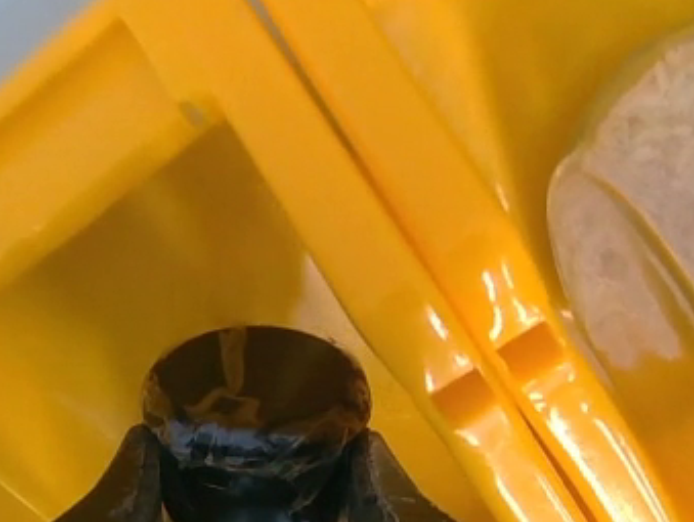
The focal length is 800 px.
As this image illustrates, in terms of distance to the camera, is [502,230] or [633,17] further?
[633,17]

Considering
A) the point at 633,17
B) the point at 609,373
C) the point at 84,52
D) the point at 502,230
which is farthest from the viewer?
the point at 609,373

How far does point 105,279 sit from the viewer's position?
0.157m

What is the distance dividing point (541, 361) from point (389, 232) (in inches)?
1.02

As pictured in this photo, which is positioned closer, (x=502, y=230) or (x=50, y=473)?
(x=502, y=230)

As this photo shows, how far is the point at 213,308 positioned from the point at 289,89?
0.074m

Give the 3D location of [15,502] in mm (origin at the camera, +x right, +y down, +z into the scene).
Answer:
(-76, 55, 173)

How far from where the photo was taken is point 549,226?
0.174 metres

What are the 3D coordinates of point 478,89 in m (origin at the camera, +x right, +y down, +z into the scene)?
(0.024, -0.032, 0.157)

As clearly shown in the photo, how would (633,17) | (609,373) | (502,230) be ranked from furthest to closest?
(609,373) > (633,17) > (502,230)

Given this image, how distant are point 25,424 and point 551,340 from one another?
11.8cm

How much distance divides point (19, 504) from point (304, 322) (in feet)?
0.259

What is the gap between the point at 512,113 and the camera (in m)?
0.161

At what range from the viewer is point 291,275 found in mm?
165

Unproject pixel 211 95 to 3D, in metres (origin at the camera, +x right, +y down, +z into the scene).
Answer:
(-0.018, -0.022, 0.107)

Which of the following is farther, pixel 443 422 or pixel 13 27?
pixel 13 27

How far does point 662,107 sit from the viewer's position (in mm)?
163

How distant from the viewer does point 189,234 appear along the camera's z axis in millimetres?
157

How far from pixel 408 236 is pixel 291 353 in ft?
0.165

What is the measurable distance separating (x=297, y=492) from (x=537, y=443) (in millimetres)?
40

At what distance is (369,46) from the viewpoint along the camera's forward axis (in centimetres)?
10.0

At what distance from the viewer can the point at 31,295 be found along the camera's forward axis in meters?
0.155

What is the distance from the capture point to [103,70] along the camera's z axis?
0.381 ft
